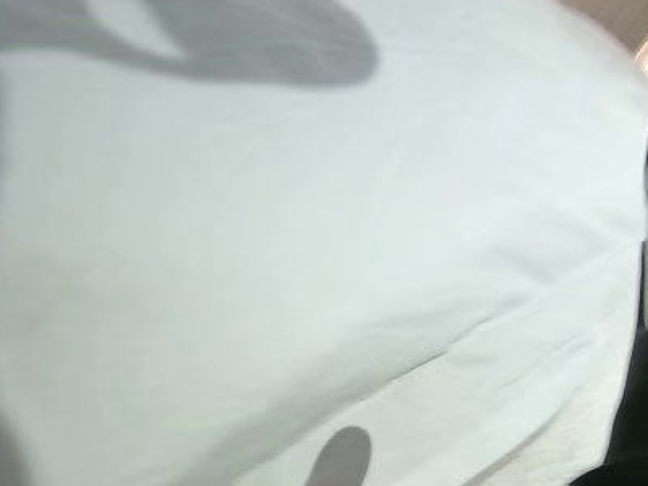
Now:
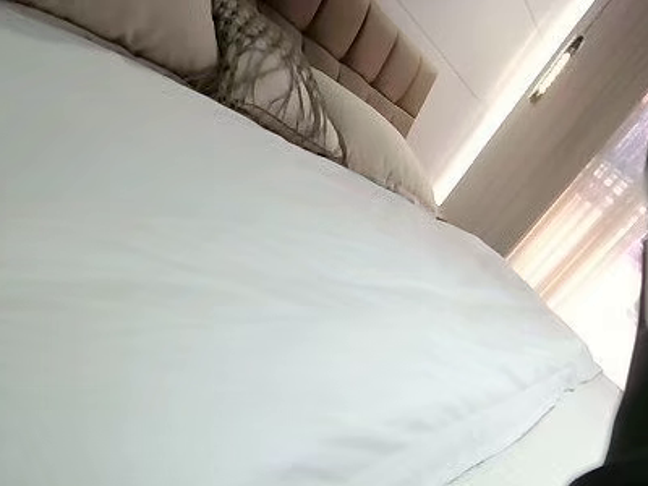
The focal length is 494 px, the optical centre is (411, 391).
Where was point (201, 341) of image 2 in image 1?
[394, 156]
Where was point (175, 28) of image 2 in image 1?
out of view
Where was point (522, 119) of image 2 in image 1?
out of view
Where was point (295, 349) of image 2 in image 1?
[486, 167]
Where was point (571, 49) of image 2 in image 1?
out of view
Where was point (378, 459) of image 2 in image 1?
[602, 294]
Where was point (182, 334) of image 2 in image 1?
[374, 148]
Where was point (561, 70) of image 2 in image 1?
out of view
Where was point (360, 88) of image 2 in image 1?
out of view
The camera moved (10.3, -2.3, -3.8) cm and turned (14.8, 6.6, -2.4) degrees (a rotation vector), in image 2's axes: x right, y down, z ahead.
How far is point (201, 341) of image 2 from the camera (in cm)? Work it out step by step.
In image 1: (394, 156)
Lens distortion: small
Corrected for the turn = (394, 156) rotated by (-14.8, -6.6, 2.4) degrees = (347, 295)
Parallax in x = 347 - 201 = 146 px
Pixels from centre = 347 - 411 = -64 px
Depth = (focal length * move right - pixels from centre * move ahead) / parallax = (494 * 10.3 - (-64) * (-3.8)) / 146 = (5088.2 - 243.2) / 146 = 4845 / 146 = 33.2 cm
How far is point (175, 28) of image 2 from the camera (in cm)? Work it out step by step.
In image 1: out of view, so can't triangulate
Depth by eye ≈ 94.3 cm
